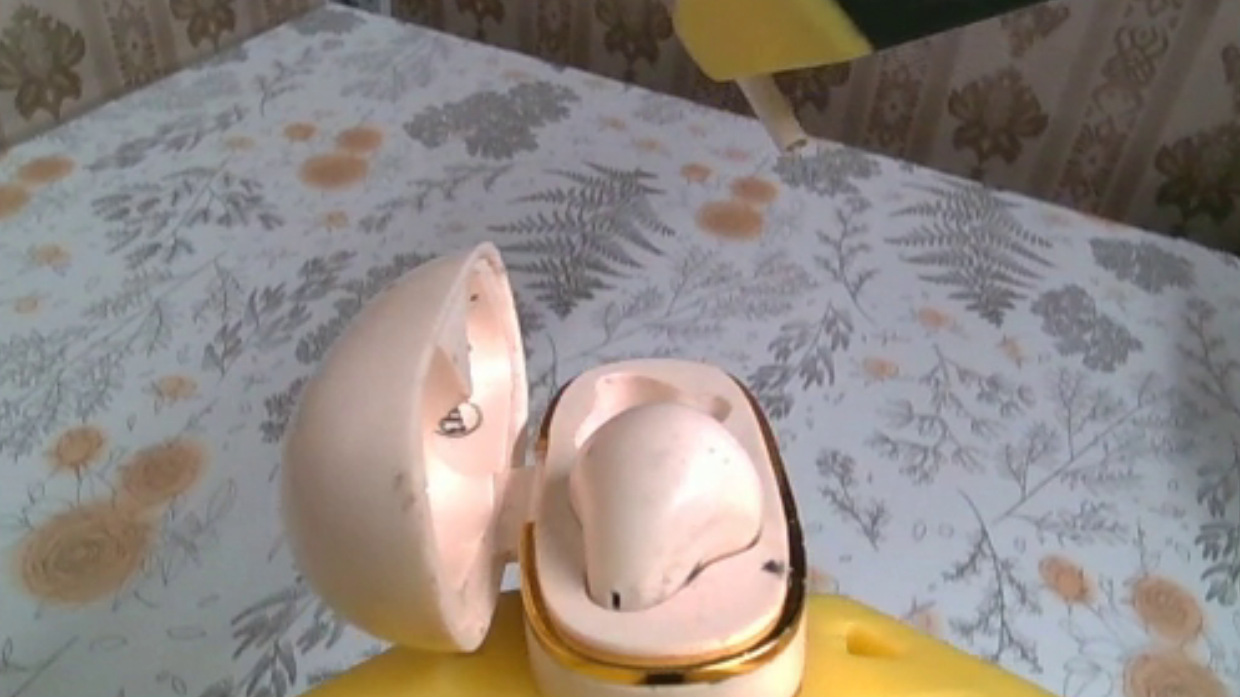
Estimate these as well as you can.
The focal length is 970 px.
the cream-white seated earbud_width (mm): 14
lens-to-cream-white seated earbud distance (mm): 70
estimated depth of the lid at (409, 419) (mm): 65
